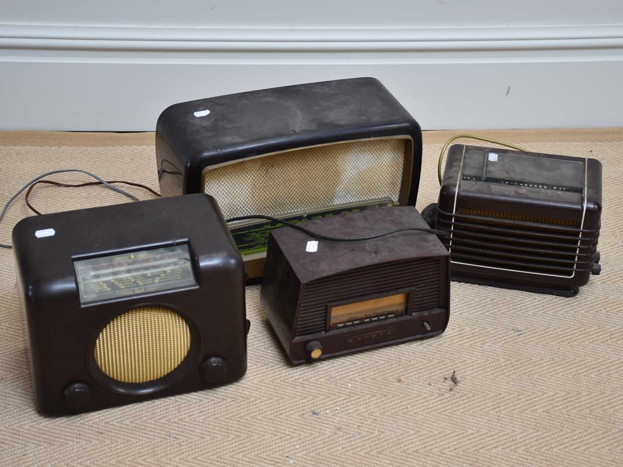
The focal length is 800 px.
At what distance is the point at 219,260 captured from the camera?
118 centimetres

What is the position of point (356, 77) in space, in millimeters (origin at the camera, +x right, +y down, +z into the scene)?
(108, -378, 1929)

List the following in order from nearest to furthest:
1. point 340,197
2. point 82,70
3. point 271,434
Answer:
point 271,434 < point 340,197 < point 82,70

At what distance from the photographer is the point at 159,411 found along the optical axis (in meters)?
1.28

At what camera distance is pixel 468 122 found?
211 centimetres

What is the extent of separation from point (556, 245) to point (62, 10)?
1.24 m

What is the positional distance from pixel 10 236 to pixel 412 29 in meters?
1.06

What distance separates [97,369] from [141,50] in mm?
970

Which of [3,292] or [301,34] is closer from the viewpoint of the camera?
[3,292]

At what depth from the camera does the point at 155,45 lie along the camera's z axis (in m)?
1.92

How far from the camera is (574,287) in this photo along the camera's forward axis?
5.06 ft

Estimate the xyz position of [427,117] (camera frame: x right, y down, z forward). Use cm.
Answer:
(30, -31, 210)

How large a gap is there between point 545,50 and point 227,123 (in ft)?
3.22

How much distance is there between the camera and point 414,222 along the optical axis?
140 centimetres

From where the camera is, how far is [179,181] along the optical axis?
4.56 feet

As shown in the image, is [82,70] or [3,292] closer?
[3,292]

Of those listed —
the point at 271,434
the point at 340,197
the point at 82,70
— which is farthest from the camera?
the point at 82,70

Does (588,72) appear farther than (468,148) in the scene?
Yes

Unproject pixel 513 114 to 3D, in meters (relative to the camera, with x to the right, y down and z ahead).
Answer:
(0.53, -0.31, 2.10)

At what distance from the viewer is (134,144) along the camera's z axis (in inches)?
78.2

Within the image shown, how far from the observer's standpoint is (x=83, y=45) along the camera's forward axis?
190 cm

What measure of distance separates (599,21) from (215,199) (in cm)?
117

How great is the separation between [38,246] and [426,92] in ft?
3.88
